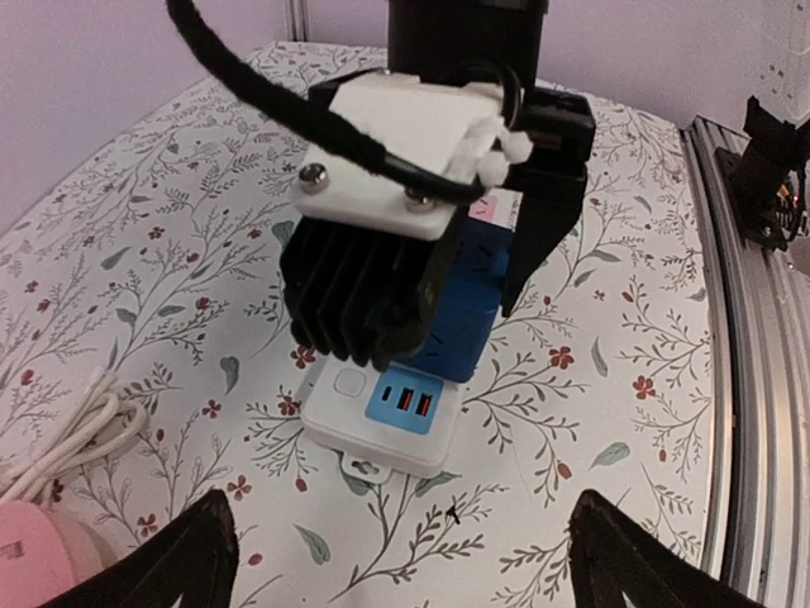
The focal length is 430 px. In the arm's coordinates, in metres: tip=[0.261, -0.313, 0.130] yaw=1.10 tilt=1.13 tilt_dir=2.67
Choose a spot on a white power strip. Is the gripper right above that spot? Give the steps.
White power strip: at (392, 418)
Spot straight below the gripper: (397, 562)
Offset right in the image ~ -0.003 m
Offset up in the image ~ 0.070 m
Image right, in the arm's axes = (cos(yaw), sin(yaw)) = (cos(1.10), sin(1.10)) = (0.454, 0.891)
Image up, in the arm's axes = (-sin(yaw), cos(yaw)) = (-0.891, 0.454)
Move = offset right * image right + offset up * image up = -0.003 * (0.454, 0.891) + 0.070 * (-0.891, 0.454) = (-0.064, 0.029) m
Target = tip + move = (0.261, -0.313) + (-0.064, 0.029) = (0.197, -0.284) m
Length of the move = sqrt((-0.064)**2 + 0.029**2) = 0.070 m
Lined up (within 0.02 m)? 0.070 >= 0.02, so no
